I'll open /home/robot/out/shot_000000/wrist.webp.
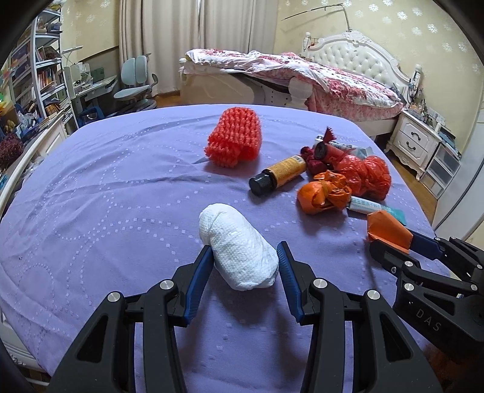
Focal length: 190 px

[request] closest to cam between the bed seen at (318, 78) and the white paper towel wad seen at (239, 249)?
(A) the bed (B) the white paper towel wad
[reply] B
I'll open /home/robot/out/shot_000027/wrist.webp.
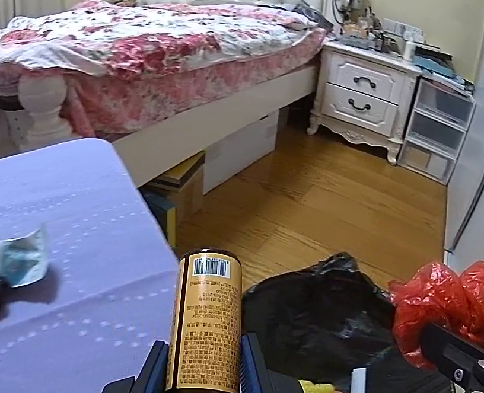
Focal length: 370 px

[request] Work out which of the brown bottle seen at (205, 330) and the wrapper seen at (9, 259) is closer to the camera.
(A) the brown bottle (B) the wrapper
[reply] A
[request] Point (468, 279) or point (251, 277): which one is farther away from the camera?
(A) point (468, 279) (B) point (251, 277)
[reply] B
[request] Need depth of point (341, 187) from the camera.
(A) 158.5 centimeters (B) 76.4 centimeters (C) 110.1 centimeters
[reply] A
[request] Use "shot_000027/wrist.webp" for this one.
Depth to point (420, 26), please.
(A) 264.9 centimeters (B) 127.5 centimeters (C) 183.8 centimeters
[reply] C
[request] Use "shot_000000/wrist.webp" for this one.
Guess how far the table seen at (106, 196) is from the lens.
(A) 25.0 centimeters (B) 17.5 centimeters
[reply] B
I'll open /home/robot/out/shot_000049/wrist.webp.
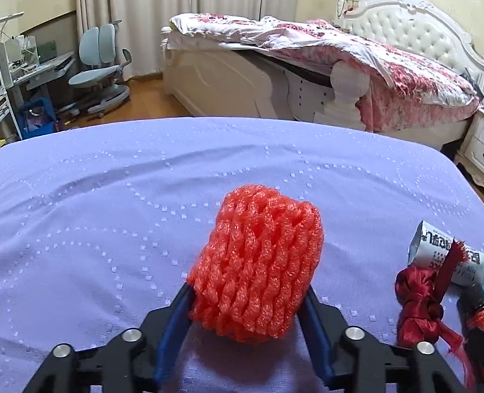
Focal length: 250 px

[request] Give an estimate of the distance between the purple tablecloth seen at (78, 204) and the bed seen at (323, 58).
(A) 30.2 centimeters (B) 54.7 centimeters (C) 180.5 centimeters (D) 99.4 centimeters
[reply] B
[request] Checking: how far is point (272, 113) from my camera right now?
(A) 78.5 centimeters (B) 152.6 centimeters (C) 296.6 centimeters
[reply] A
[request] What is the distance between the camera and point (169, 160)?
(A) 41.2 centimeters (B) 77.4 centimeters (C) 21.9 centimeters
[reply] C
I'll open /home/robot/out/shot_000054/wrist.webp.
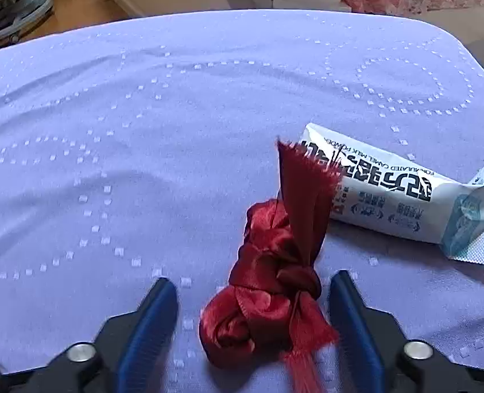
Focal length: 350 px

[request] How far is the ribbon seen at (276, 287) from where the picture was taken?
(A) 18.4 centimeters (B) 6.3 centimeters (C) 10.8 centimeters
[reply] C
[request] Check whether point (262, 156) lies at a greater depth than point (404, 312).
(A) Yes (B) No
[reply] A
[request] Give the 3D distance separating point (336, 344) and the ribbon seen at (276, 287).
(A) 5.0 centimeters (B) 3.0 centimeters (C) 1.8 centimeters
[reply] B
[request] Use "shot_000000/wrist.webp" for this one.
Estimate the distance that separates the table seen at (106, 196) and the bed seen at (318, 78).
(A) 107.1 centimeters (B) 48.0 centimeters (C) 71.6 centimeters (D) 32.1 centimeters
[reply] C
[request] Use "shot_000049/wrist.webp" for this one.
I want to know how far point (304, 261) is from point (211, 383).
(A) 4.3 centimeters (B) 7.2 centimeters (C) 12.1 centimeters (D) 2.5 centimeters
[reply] B
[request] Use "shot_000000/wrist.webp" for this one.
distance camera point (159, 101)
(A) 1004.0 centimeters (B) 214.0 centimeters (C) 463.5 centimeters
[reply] B
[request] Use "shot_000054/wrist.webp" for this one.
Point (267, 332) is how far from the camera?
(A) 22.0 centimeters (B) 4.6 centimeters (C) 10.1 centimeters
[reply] C
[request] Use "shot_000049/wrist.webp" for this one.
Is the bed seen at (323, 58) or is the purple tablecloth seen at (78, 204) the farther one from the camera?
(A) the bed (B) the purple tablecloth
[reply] A
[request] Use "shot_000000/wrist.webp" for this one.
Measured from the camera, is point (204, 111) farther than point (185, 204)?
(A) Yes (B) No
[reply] A
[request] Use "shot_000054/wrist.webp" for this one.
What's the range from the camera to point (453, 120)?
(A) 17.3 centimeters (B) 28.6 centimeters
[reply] A
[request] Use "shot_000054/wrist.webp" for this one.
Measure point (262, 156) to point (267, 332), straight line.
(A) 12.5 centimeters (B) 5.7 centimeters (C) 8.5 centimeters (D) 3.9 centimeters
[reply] C
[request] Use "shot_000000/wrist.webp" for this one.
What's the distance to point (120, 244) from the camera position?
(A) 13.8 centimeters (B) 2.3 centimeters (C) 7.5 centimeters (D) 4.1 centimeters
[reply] A
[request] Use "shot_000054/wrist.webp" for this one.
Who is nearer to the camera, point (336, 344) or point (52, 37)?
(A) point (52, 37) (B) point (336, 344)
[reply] B
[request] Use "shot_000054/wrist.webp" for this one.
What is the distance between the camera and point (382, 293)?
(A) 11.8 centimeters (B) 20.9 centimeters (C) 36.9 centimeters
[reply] A
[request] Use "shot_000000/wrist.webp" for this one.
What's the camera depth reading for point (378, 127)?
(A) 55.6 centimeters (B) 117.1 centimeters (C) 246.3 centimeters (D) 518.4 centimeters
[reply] B
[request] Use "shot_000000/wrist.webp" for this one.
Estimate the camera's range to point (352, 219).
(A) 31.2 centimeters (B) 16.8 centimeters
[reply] B
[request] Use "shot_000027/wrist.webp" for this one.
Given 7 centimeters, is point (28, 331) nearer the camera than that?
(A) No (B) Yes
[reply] A
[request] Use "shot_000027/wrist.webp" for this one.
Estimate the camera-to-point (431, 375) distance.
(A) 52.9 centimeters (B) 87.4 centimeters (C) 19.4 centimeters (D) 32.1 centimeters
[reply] D
